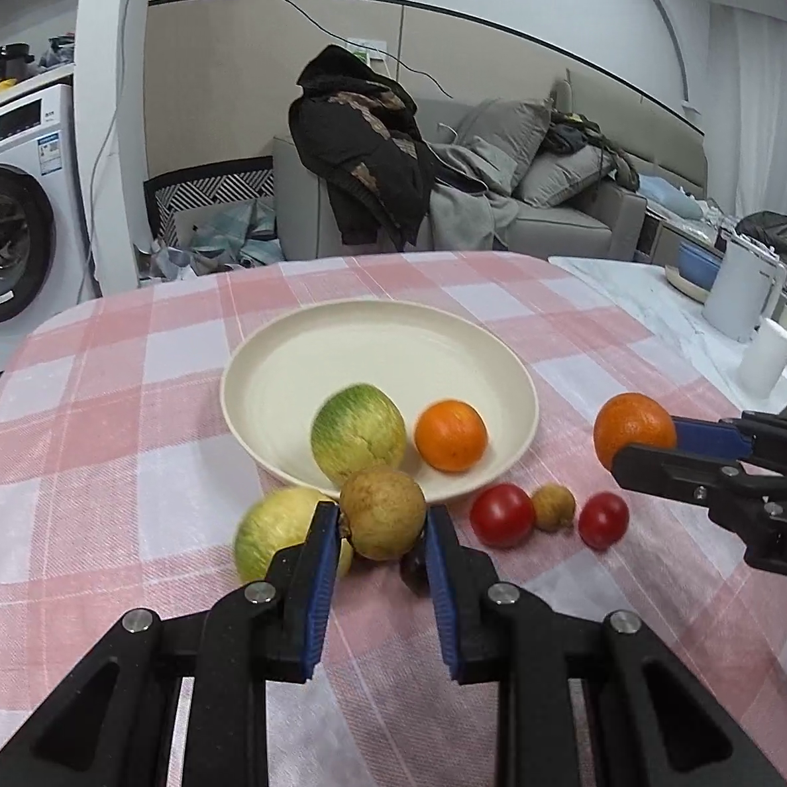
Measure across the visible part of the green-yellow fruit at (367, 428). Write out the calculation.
Physical span ≈ 4.6 cm
Endpoints: (311, 448), (402, 416)
Span in the image = √((402 - 311)² + (448 - 416)²) = 96 px
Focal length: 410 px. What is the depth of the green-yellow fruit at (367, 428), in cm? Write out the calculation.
Depth = focal length · physical span / span in the image = 410 · 4.6 / 96 = 19.6 cm
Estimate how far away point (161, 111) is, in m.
1.062
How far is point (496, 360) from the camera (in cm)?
28.3
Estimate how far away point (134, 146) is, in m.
0.935
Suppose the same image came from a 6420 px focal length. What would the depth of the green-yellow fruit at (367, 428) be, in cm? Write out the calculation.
Depth = focal length · physical span / span in the image = 6420 · 4.6 / 96 = 307.6 cm
